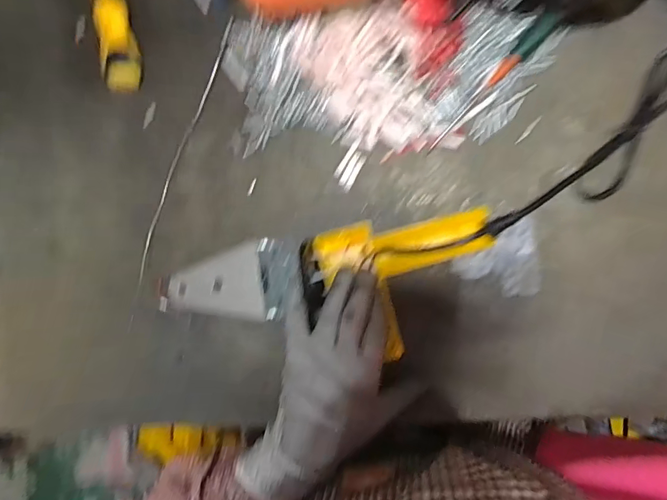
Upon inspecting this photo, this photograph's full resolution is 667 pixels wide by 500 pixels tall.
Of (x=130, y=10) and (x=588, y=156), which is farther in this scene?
(x=130, y=10)

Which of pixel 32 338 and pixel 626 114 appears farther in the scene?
pixel 32 338

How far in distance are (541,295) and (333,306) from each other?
18.1 cm

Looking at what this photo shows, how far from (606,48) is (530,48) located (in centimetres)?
6.4

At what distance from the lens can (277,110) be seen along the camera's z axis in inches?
15.17

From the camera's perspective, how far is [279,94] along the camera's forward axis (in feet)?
1.259

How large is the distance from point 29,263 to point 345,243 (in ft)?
0.998

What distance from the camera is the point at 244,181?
15.52 inches

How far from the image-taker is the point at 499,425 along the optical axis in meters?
0.462

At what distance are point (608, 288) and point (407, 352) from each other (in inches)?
7.08

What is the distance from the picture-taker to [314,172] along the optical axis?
38.5 centimetres

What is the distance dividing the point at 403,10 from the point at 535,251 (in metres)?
0.234

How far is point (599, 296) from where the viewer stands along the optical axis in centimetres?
34.9

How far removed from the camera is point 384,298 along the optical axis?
1.178 ft

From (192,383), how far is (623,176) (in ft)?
1.420

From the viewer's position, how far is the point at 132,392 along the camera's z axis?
0.431 metres

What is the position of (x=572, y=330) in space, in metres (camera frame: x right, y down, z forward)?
(0.208, 0.070, 0.354)

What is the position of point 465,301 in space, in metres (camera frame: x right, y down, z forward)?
(0.116, 0.045, 0.363)

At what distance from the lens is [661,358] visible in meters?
0.341

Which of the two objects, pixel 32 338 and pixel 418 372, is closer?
pixel 418 372

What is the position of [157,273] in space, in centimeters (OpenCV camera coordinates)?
(-16.4, 2.2, 40.8)
